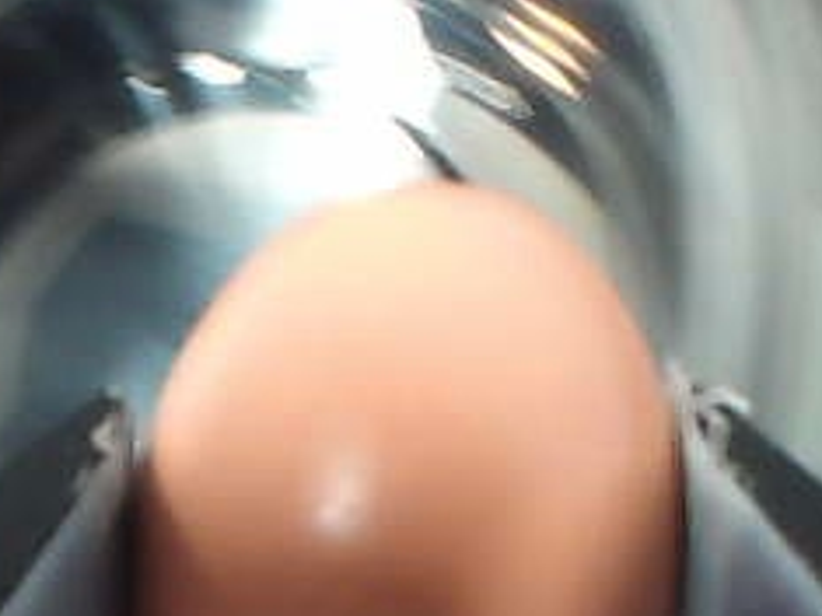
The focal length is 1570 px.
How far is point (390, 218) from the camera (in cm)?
12.6
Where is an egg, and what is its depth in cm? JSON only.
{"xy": [407, 554], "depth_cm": 10.5}
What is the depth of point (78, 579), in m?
0.106
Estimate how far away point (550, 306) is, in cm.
12.0
